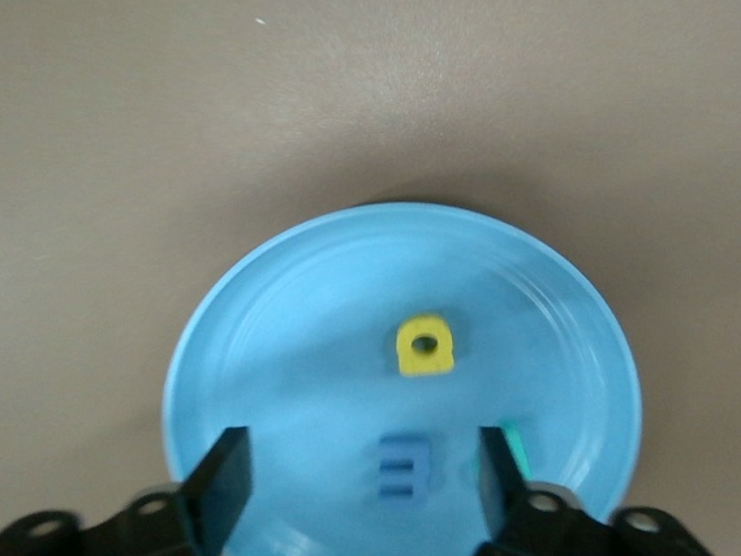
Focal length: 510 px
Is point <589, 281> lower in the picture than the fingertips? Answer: No.
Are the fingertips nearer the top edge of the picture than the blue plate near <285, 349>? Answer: No.
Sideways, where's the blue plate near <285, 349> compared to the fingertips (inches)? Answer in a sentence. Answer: Measured left/right from the fingertips, the blue plate near <285, 349> sits 1.5 inches left.
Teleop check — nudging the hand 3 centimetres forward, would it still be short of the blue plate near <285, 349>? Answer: Yes.
